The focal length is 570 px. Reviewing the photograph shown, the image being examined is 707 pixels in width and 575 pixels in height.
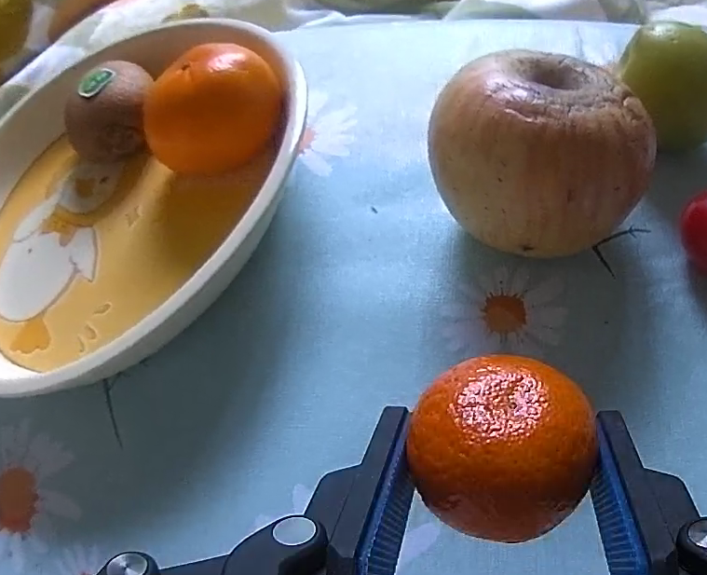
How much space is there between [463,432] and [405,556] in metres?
0.07

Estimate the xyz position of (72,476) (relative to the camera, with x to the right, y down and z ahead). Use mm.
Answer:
(-108, 67, 186)

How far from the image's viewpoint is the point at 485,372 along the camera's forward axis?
106mm

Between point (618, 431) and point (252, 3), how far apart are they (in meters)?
0.68

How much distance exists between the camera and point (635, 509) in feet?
0.26

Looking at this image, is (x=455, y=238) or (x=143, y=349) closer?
(x=143, y=349)

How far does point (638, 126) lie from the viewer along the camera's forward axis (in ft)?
0.48

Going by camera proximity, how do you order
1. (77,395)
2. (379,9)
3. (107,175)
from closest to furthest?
(77,395) < (107,175) < (379,9)

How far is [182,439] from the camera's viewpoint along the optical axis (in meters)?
0.18

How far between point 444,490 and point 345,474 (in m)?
0.02

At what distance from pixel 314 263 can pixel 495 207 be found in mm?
76

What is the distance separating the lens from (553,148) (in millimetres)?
144

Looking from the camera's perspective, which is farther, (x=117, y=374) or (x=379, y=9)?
(x=379, y=9)

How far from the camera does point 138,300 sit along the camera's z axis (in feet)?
0.69

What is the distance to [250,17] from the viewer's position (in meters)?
0.64

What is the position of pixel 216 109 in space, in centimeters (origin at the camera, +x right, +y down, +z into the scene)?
(-5.4, -6.5, 20.5)

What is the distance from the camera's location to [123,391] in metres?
0.20

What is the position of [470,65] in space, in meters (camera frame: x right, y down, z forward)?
(0.035, -0.070, 0.170)

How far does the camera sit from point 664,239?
18.5cm

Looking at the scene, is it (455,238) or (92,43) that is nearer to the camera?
(455,238)

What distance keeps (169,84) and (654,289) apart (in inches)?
7.71

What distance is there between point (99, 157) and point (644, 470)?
250 millimetres

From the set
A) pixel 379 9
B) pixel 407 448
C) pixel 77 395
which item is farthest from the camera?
pixel 379 9
